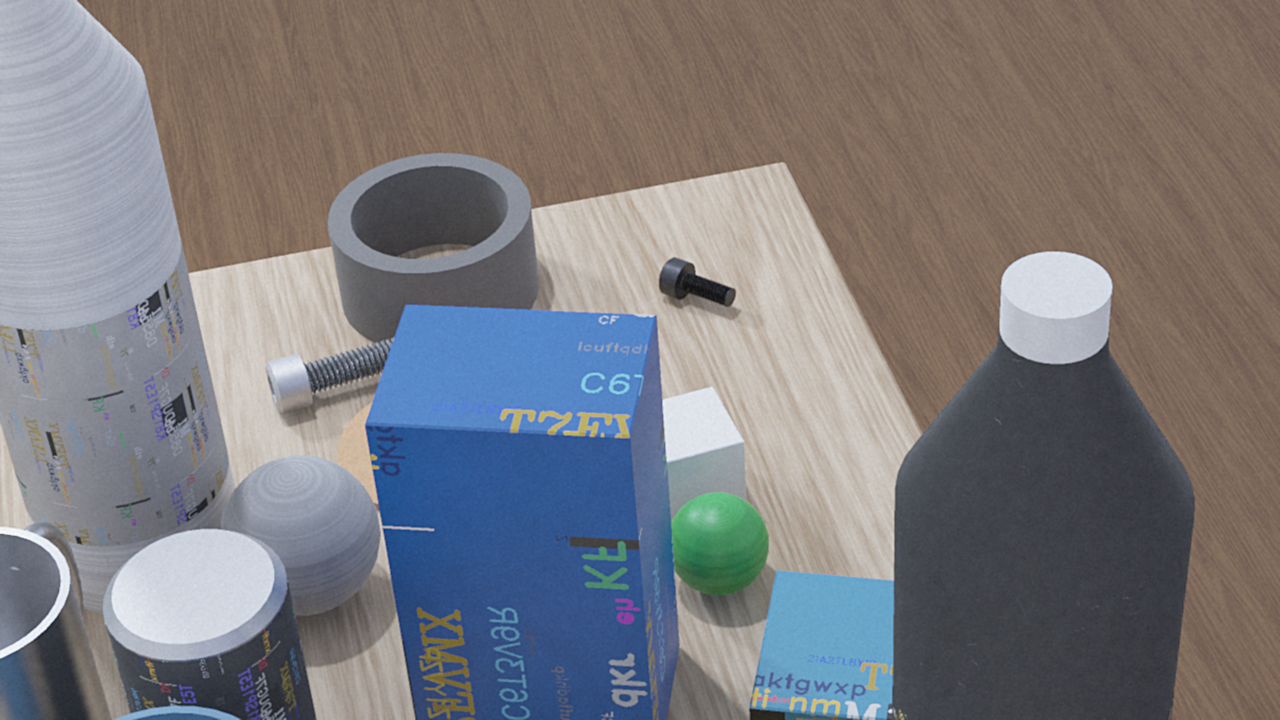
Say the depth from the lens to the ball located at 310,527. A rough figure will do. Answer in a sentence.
Along the camera's viewing axis, the ball located at 310,527 is 991 mm out.
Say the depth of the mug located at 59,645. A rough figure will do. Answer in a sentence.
Along the camera's viewing axis, the mug located at 59,645 is 886 mm out.
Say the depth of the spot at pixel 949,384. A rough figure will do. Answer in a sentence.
Along the camera's viewing axis, the spot at pixel 949,384 is 2180 mm out.
